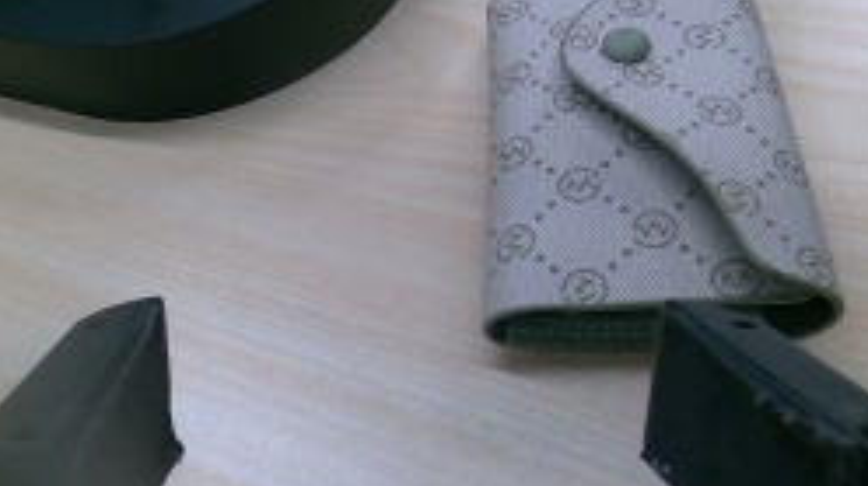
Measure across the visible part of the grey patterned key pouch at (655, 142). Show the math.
Real size ≈ 6.1 cm
Endpoints: (490, 157), (793, 130)
Apparent size = √((793 - 490)² + (157 - 130)²) = 304 px
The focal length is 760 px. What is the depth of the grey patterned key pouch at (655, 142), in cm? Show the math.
Distance = focal length × real size / apparent size = 760 × 6.1 / 304 = 15.2 cm
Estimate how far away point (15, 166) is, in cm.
23.5
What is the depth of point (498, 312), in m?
0.151
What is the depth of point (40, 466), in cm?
6.5
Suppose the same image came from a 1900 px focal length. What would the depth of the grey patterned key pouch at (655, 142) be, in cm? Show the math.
Distance = focal length × real size / apparent size = 1900 × 6.1 / 304 = 38.1 cm
